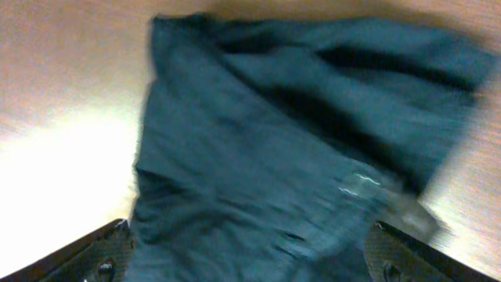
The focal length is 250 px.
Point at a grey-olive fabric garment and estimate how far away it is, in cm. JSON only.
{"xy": [307, 113], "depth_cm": 20.3}
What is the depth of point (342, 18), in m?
0.189
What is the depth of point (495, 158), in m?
0.187
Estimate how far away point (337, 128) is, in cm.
20.2
